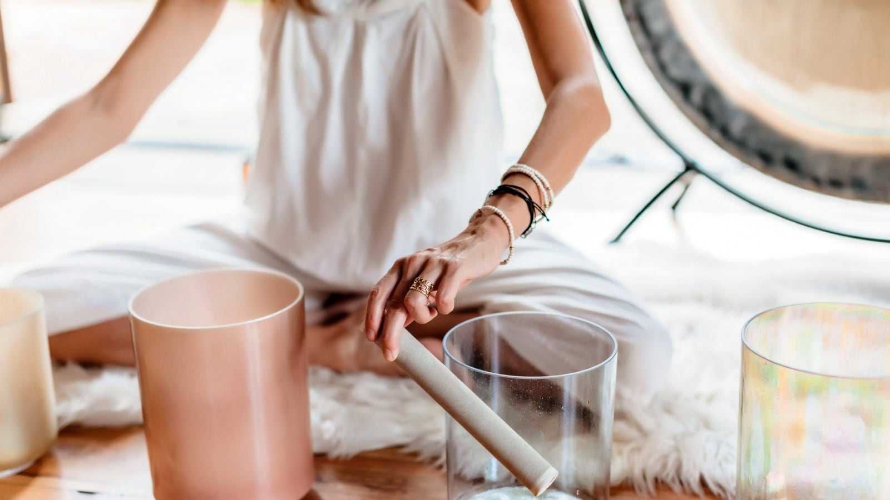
What's the range from the camera to the beaded bracelet near x=505, y=221 in feet? Reply in plain English.
Close to 5 ft.

Quick one: is the suede mallet near x=474, y=415 under 0.2 ft wide?
yes

Looking at this photo, is the suede mallet near x=474, y=415 or the black cord bracelet near x=528, y=203 farther from where the picture was taken? Reply in plain English.
It would be the black cord bracelet.

